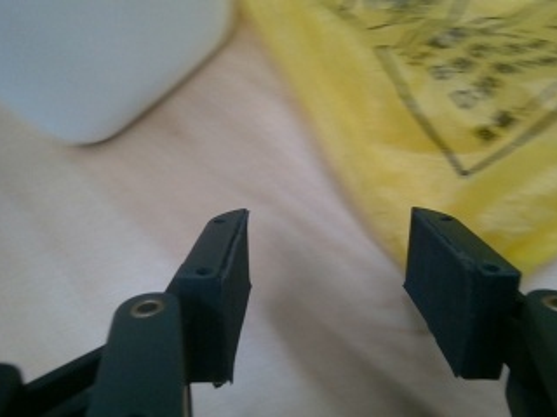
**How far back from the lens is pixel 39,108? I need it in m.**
0.150 m.

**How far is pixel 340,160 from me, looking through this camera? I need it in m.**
0.116 m.

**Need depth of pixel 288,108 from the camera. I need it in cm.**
15.0 cm.

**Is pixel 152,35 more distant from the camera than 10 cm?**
Yes.

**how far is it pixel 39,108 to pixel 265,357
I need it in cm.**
12.8 cm.

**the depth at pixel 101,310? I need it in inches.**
5.1 in.

